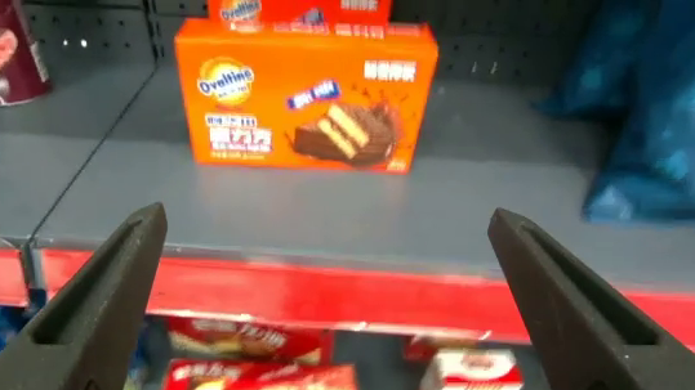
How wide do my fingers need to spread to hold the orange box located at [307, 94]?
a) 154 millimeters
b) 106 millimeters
b
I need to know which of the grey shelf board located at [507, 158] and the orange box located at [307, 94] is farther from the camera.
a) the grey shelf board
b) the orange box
a
